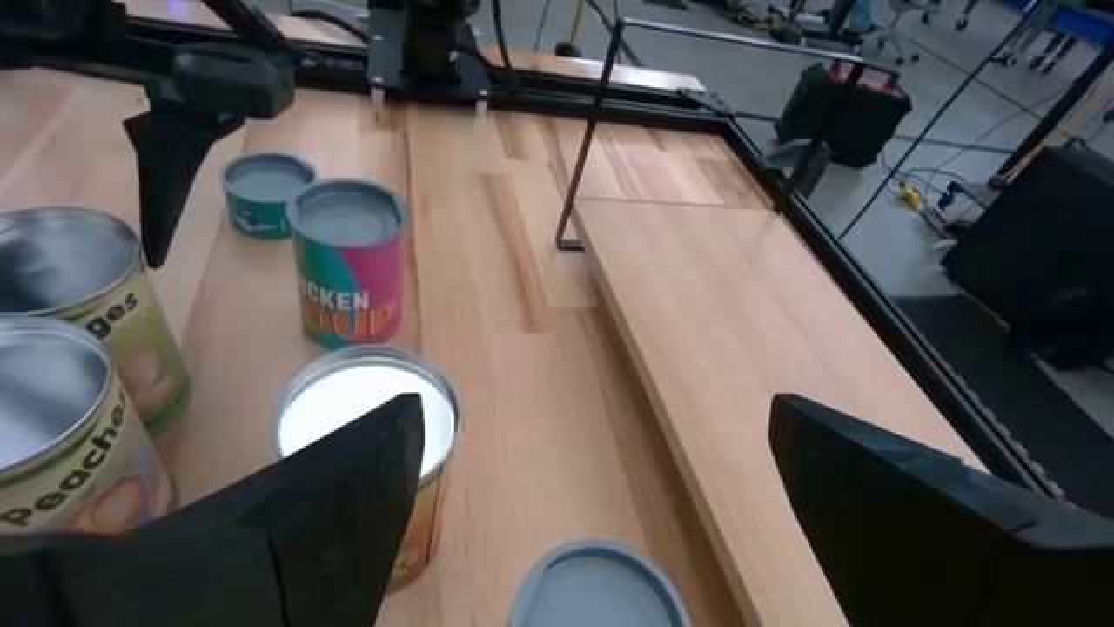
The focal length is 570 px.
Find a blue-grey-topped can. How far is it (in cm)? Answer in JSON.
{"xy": [592, 593], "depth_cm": 19.9}
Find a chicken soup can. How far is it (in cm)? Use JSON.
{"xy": [348, 262], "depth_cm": 30.6}
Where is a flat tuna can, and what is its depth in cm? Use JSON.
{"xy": [270, 192], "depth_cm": 40.1}
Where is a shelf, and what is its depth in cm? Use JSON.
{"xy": [731, 314], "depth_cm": 38.7}
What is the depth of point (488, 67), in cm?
61.9
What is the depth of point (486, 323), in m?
0.393
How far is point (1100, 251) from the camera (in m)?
1.807
